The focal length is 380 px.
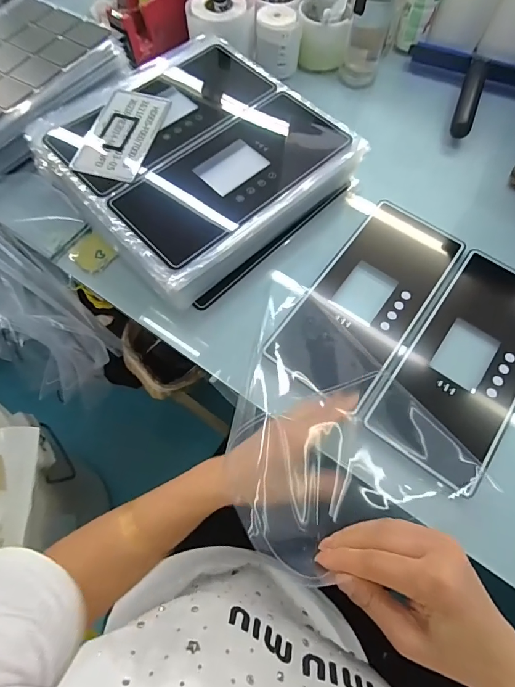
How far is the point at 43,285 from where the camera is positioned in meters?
0.532

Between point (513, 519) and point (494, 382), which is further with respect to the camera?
point (494, 382)

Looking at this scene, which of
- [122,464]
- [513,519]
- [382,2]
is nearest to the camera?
[513,519]

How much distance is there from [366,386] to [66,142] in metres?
0.461

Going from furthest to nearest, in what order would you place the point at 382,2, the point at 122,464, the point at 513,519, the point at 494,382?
1. the point at 122,464
2. the point at 382,2
3. the point at 494,382
4. the point at 513,519

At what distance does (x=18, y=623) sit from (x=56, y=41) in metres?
0.700

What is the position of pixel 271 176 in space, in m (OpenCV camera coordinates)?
(0.017, -0.201, 0.460)

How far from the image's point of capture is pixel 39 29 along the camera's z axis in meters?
0.566

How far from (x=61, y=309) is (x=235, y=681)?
49.2cm

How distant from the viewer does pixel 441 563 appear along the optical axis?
23.9cm

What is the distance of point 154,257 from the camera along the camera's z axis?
0.411 metres

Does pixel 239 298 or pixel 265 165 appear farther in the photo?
pixel 239 298

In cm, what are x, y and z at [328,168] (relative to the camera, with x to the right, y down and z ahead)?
(8.6, -21.3, 46.8)

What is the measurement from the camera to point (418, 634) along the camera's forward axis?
23.8 cm

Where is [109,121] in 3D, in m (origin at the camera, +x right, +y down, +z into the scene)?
(-0.187, -0.282, 0.486)

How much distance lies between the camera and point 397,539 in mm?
265

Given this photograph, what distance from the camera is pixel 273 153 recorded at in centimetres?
47.4

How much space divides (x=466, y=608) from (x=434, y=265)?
37.8cm

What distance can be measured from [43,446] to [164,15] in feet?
2.391

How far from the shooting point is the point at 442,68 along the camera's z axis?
0.627 meters

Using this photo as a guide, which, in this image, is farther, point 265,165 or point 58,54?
point 58,54

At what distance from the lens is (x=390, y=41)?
66.8 cm

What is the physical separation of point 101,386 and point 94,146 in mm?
623
